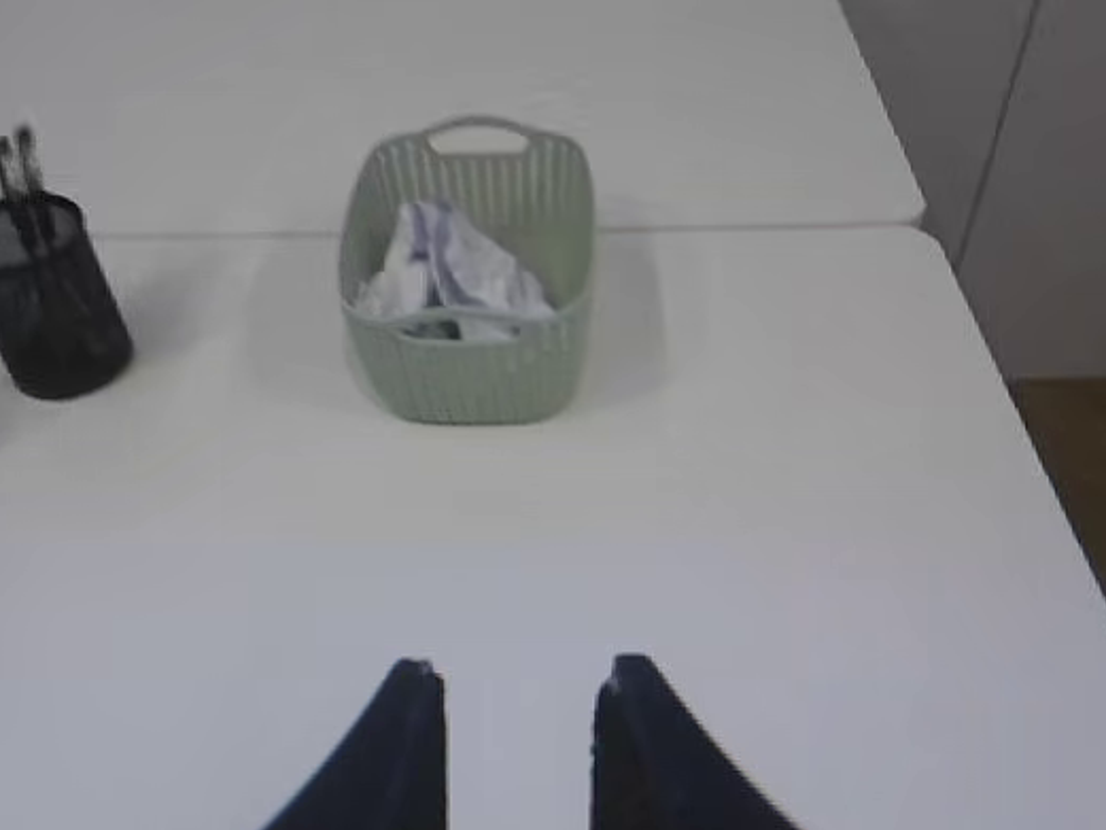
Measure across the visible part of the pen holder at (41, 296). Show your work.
True size ≈ 12.9 cm
Edge pixels: (0, 199), (76, 396)
Apparent size = √((76 - 0)² + (396 - 199)²) = 211 px
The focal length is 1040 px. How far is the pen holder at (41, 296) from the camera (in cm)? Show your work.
Distance from the camera = focal length · true size / apparent size = 1040 · 12.9 / 211 = 63.6 cm
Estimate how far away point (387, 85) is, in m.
0.975
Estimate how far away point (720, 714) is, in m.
0.508
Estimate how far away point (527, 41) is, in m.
1.026
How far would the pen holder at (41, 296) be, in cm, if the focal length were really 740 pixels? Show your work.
Distance from the camera = focal length · true size / apparent size = 740 · 12.9 / 211 = 45.2 cm
